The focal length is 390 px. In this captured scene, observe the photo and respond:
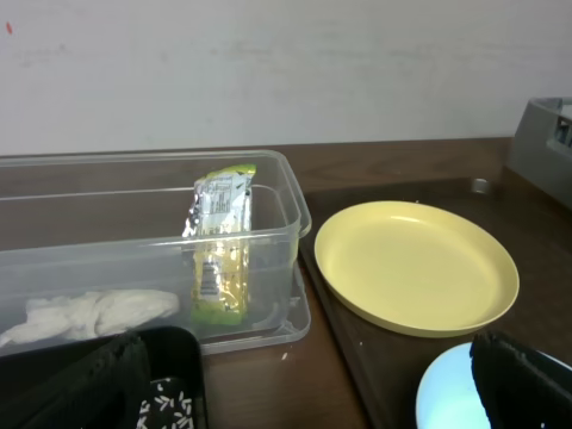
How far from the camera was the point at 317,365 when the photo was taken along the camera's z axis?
277 mm

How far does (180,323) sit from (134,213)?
5.14 inches

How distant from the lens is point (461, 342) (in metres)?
0.294

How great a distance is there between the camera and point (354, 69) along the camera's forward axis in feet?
1.883

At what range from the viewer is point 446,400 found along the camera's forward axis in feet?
0.774

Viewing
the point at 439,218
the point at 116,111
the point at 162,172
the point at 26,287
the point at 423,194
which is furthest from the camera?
the point at 116,111

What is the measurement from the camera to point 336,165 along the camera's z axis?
56.1 centimetres

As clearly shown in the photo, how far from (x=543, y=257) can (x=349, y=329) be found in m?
0.234

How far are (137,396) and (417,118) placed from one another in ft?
2.065

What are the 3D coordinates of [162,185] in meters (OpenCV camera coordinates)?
(-0.109, -0.026, 0.349)

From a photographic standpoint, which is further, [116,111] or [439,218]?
[116,111]

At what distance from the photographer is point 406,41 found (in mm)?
564

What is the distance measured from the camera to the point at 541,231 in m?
0.421

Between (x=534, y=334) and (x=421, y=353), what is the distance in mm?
101

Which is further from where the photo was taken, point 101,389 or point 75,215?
point 75,215

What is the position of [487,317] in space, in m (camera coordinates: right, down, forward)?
(0.165, 0.084, 0.305)

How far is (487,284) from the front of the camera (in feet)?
1.122
